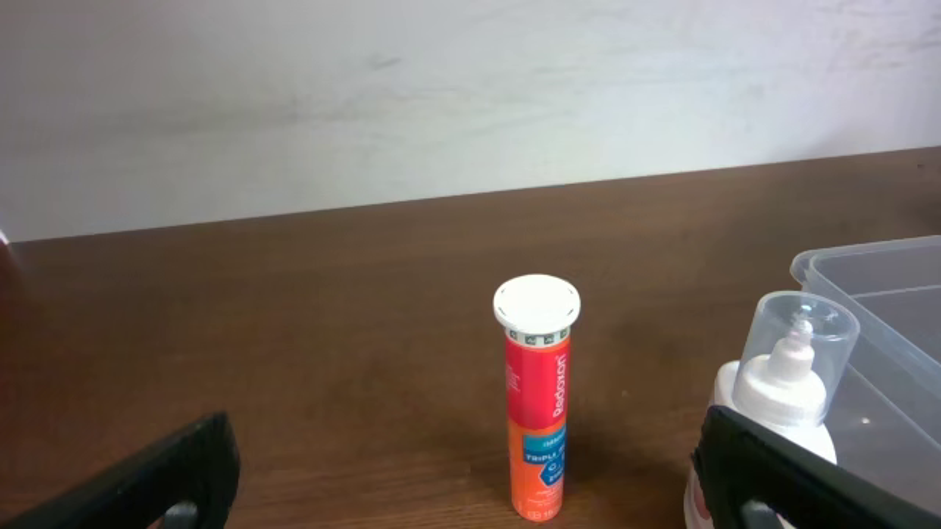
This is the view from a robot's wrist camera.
- Looking at the image, does the container near <879, 276> sit to the right of the end effector?
- Yes
- Does the end effector need a leftward or rightward shift to align with the white bottle?
- Right
- Please estimate how far the white bottle lies ahead of the gripper tips along its pointing axis.
- 3.0 in
- Is the container near <879, 276> beyond where the jaws end up after a 4 in advance along their pointing direction?
- Yes
